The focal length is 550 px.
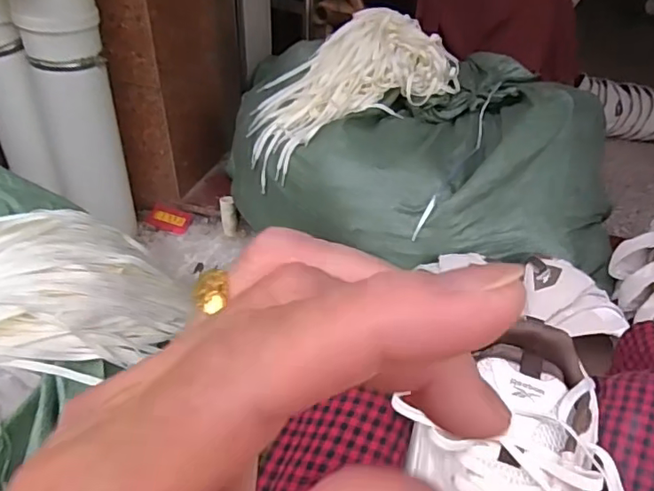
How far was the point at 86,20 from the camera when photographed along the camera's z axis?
35.14 inches

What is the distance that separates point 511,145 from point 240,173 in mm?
473

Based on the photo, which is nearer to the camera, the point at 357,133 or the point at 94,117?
the point at 357,133

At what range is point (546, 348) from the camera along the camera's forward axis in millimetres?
408

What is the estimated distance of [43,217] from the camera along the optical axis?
0.656m

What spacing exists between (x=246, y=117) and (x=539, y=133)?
51.0 centimetres

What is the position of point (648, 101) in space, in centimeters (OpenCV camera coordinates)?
(85.2, -38.2, 137.6)

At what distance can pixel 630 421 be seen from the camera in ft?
1.209

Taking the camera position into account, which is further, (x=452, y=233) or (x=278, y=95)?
(x=278, y=95)

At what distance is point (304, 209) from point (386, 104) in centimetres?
24.1

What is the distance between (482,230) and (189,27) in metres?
0.650

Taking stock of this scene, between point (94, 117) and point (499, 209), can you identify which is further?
point (94, 117)

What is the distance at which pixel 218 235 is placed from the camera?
111.0 centimetres

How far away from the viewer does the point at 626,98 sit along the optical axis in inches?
54.57

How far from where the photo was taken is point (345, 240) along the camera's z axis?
823 millimetres

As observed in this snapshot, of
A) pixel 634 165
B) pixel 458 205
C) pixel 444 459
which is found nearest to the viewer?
pixel 444 459

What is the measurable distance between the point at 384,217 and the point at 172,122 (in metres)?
0.495

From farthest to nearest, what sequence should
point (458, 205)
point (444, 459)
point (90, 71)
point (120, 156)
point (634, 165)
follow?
point (634, 165) > point (120, 156) > point (90, 71) > point (458, 205) > point (444, 459)

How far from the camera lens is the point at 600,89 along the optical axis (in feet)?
4.599

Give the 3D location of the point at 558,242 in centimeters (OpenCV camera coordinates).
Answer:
(36.2, -0.5, 81.9)

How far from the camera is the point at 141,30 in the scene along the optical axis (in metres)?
0.954

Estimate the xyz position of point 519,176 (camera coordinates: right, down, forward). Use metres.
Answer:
(0.302, -0.109, 0.829)

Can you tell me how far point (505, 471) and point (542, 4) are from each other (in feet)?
3.694
